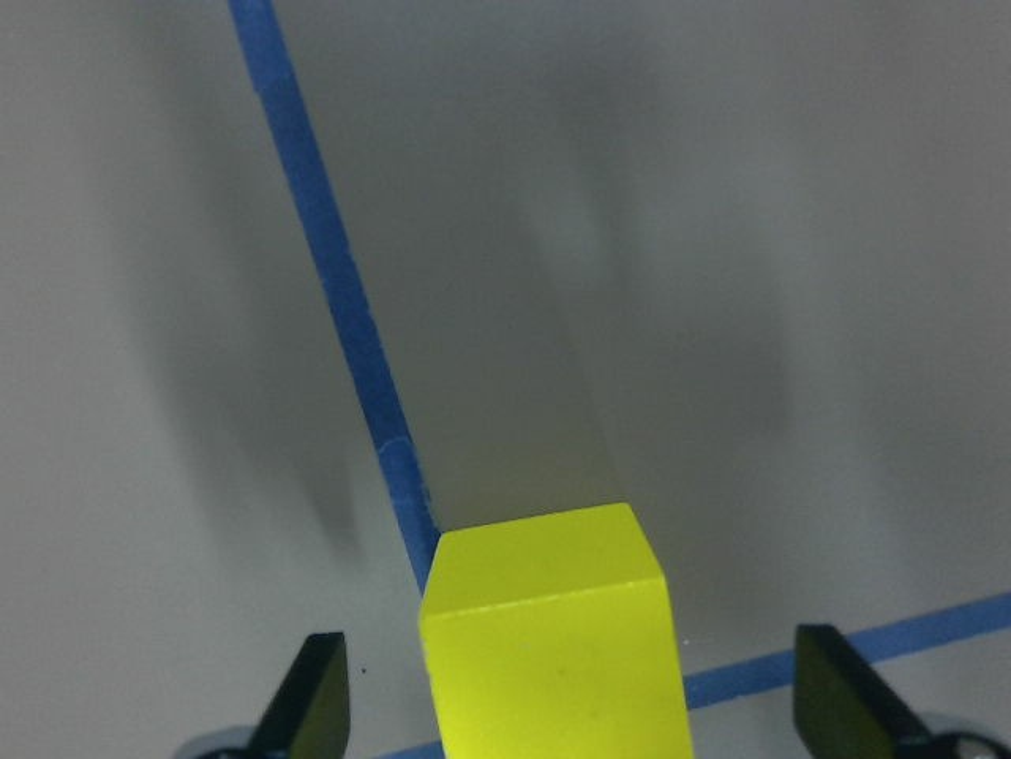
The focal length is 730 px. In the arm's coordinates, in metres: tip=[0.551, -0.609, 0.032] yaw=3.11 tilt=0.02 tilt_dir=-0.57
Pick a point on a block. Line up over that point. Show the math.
Block: at (548, 641)
Spot straight below the gripper: (566, 645)
Gap right in the image ≈ -0.004 m
Gap up in the image ≈ 0.008 m
Image right, in the arm's axes = (cos(yaw), sin(yaw)) = (cos(3.11), sin(3.11)) = (-1.000, 0.032)
Image up, in the arm's axes = (-sin(yaw), cos(yaw)) = (-0.032, -1.000)
Move = gap right · image right + gap up · image up = -0.004 · (-1.000, 0.032) + 0.008 · (-0.032, -1.000) = (0.004, -0.008) m
New position = tip + move = (0.551, -0.609) + (0.004, -0.008) = (0.555, -0.617) m
Distance to move = √(0.004² + (-0.008)²) = 0.009 m
Lined up to begin with (within 0.02 m)? 0.009 < 0.02, so yes
